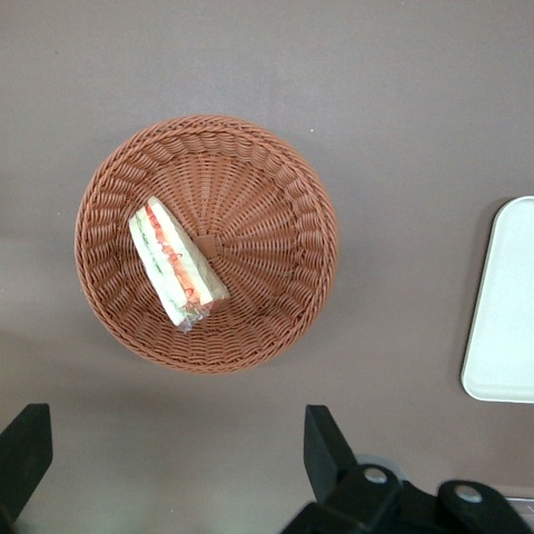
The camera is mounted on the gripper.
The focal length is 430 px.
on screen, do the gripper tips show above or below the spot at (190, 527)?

above

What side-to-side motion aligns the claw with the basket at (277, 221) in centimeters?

right 9.0

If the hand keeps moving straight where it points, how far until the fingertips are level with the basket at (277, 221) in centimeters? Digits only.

35.9

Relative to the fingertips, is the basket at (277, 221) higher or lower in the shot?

higher

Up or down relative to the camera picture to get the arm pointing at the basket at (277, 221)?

up

